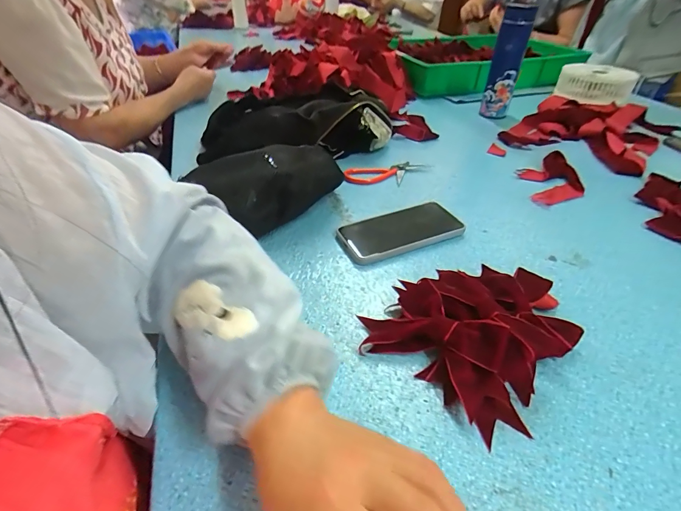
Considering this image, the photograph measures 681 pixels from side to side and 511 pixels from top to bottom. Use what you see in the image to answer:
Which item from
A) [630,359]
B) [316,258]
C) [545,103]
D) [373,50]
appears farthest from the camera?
[373,50]

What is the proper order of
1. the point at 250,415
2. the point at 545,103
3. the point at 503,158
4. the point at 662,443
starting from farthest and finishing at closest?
the point at 545,103 → the point at 503,158 → the point at 662,443 → the point at 250,415

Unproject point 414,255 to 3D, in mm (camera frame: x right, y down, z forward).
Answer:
(94, 0, 463)

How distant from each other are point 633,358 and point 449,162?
0.429 meters

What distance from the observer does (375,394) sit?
1.053 ft

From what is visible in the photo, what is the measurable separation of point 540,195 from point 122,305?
1.898ft

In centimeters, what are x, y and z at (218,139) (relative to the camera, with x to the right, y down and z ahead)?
(-20.9, -19.8, 62.9)

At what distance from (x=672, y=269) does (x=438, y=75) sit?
67.2cm

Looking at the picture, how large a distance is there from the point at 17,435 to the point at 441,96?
1025 millimetres

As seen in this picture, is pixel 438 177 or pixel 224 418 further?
pixel 438 177

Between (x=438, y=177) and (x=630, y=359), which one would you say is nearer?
(x=630, y=359)

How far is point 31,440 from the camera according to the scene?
0.177m

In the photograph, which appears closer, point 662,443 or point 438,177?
point 662,443

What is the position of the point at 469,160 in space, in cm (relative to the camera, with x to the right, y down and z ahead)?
(24.0, -17.8, 68.7)

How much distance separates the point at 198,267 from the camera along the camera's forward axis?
28.0 cm

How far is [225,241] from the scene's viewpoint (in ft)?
0.995

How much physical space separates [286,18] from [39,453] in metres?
1.963

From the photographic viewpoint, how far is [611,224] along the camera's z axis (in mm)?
520

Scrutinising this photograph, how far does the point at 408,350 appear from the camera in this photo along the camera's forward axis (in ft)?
1.147

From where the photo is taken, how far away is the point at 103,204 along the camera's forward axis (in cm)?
24.0

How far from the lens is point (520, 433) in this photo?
297mm

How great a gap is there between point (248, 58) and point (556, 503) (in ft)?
4.056

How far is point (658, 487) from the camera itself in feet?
0.877
